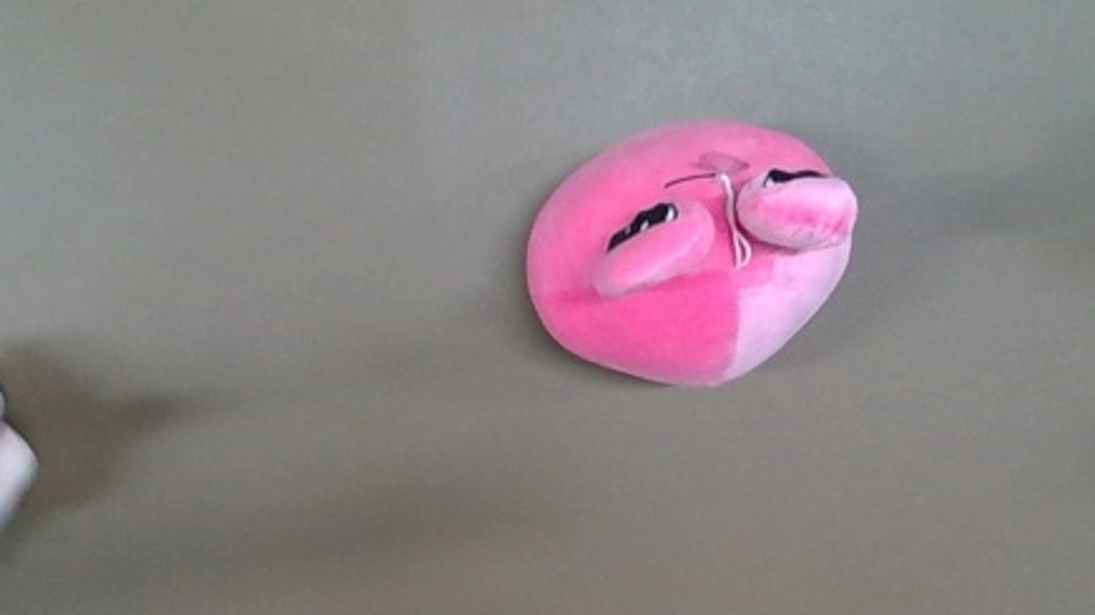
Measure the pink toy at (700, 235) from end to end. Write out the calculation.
True span ≈ 17.0 cm
Edges: (581, 355), (796, 140)
Span in the image = √((796 − 581)² + (355 − 140)²) = 304 px
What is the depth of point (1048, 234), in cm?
63.8
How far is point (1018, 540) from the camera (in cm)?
70.0
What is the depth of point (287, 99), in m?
0.62
